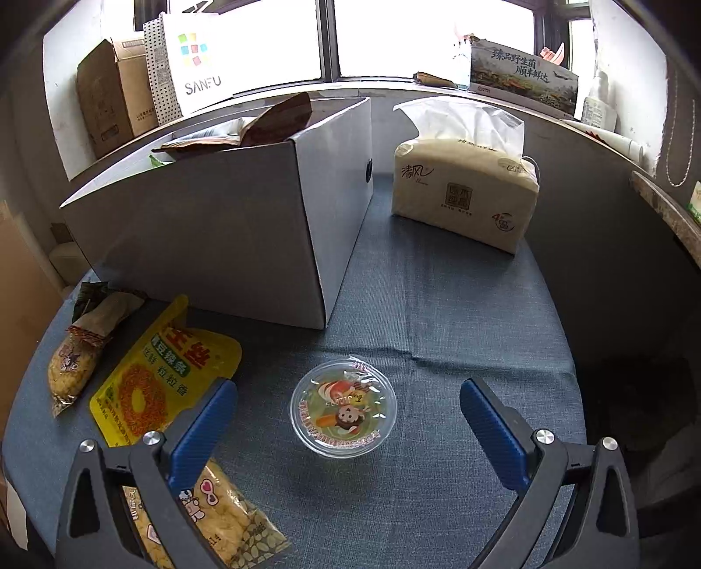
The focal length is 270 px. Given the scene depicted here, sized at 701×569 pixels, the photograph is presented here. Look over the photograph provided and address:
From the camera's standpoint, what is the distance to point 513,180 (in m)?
0.173

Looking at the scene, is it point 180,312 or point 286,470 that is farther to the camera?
point 180,312

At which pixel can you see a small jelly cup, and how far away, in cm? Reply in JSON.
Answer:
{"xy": [344, 407], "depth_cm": 11.2}

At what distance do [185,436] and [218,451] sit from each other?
0.073 m

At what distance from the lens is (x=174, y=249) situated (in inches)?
5.78

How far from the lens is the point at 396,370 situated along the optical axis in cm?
15.4

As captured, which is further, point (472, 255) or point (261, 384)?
point (472, 255)

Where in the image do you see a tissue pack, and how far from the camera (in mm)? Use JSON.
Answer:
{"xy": [463, 183], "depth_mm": 201}

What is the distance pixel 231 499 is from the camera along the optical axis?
0.093 metres

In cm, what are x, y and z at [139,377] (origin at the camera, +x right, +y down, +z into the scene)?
(-13.3, 4.8, 13.2)

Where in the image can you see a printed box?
(522, 74)

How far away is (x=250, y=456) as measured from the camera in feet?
0.404

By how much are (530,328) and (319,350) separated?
154 mm

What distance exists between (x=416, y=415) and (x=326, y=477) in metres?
0.059

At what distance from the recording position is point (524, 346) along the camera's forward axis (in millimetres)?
156

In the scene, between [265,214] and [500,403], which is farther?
[265,214]

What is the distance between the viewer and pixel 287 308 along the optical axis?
16.6 centimetres

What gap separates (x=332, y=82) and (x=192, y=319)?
2.890 feet

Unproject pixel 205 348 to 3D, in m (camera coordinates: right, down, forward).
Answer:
(-0.085, 0.028, 0.146)

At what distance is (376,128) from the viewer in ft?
1.038
